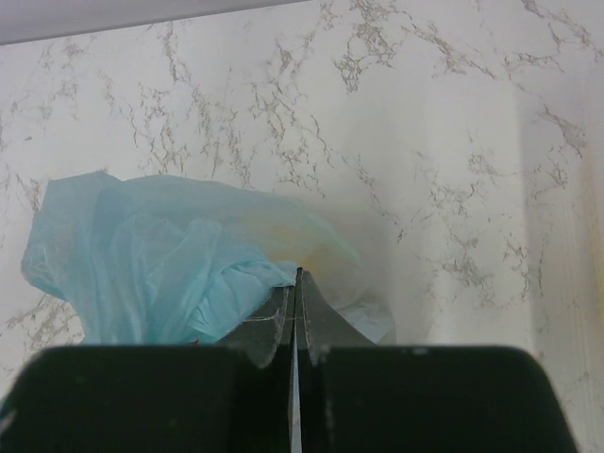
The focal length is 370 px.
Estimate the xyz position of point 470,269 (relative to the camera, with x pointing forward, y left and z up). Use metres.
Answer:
(0.321, -0.149, -0.037)

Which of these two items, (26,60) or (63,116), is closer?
(63,116)

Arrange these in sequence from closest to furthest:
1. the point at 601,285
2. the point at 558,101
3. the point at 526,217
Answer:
the point at 601,285
the point at 526,217
the point at 558,101

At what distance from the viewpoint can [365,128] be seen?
0.384 metres

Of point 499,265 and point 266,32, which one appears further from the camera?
point 266,32

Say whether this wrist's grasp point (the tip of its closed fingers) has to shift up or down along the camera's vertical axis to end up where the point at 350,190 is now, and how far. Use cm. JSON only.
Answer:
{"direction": "up", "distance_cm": 5.8}

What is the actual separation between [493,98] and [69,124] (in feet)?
1.712

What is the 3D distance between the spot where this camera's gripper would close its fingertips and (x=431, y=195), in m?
0.240

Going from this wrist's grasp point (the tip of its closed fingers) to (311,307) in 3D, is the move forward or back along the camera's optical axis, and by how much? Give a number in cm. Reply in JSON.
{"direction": "back", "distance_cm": 4.6}

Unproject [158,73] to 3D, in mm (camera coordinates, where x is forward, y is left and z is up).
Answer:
(481, 187, 203)

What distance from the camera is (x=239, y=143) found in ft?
1.371

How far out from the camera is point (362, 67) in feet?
1.331

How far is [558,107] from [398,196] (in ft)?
0.554

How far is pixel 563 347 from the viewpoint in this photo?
11.32 inches

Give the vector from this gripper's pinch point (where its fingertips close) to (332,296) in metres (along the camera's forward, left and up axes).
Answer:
(0.174, -0.030, -0.040)

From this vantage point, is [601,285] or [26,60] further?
[26,60]

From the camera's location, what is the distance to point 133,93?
0.482m

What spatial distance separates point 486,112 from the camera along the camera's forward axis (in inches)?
14.04

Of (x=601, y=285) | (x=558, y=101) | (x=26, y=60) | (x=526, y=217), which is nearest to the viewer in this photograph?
(x=601, y=285)

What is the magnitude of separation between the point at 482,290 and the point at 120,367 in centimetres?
33.2

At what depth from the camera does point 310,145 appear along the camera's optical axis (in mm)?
395

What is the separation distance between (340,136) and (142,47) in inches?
12.64

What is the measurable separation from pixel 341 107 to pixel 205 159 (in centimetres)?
16.4

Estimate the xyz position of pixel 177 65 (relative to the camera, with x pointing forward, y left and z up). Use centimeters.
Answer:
(47.6, 15.9, 21.0)

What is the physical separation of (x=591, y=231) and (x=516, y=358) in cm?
35.1

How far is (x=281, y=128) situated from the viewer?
0.409m

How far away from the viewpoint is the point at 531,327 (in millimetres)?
297
